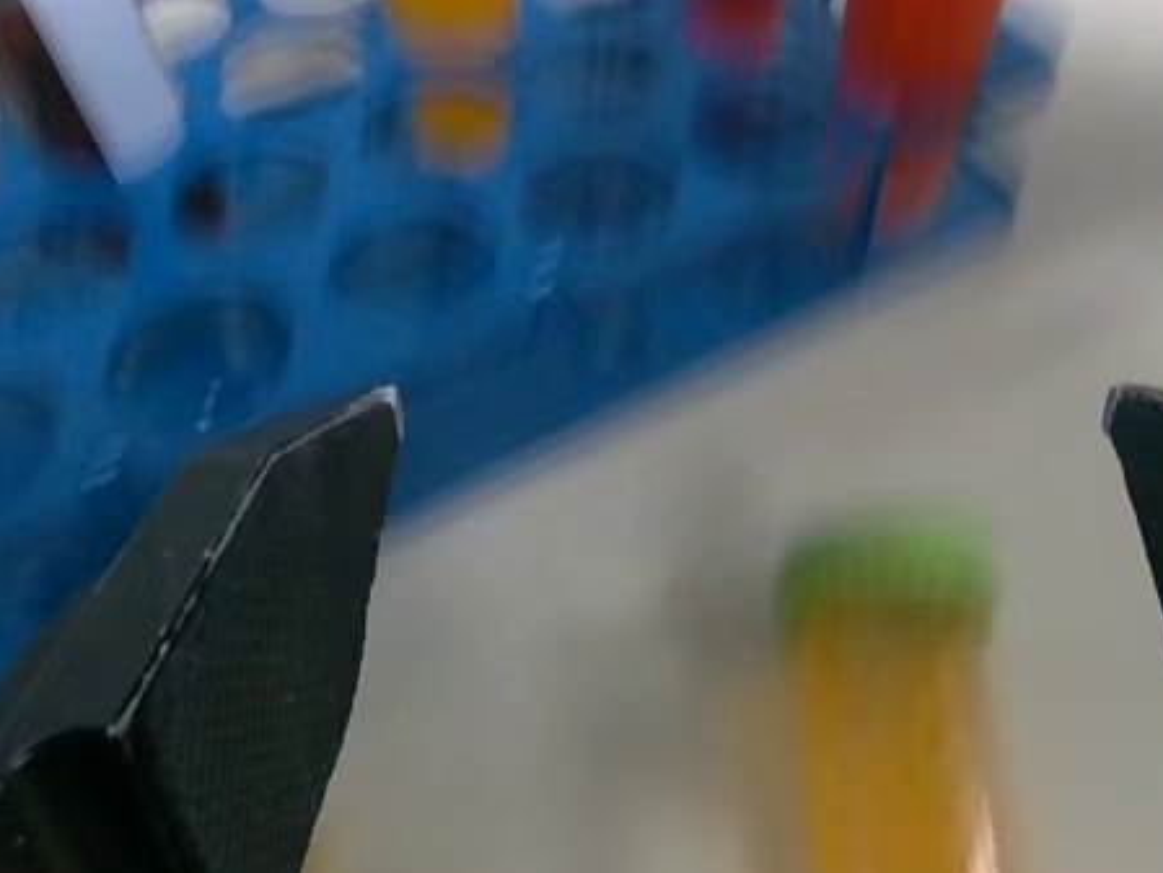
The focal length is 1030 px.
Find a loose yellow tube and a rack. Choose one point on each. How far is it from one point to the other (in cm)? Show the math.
Loose yellow tube: pixel (892, 747), depth ≈ 14.2 cm
Rack: pixel (68, 459), depth ≈ 14.9 cm
Offset across the image ≈ 12.6 cm
Depth offset = 14.9 - 14.2 = 0.7 cm
Distance = √(offset across the image² + depth offset²) = √(12.6² + 0.7²) = 12.6 cm
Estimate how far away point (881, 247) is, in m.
0.22
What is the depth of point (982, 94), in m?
0.20
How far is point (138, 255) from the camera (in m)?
0.17
